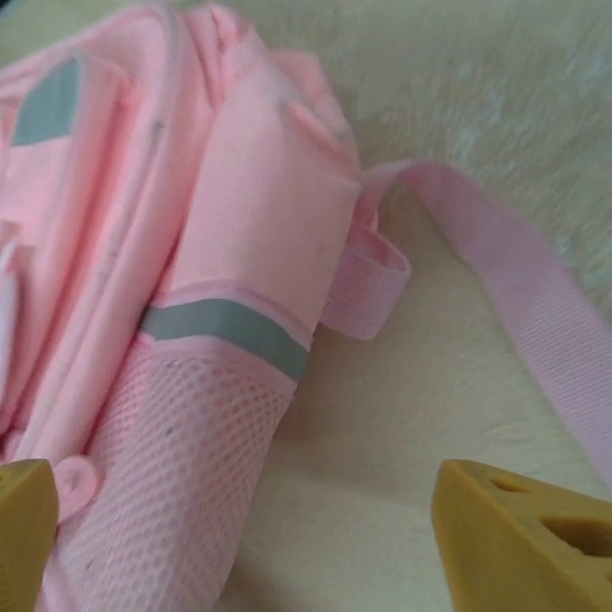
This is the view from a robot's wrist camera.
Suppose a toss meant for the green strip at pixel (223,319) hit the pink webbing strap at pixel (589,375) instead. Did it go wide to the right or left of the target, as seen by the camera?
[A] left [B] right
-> [B]
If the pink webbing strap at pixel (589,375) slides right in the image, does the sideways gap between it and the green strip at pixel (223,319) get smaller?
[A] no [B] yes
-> [A]
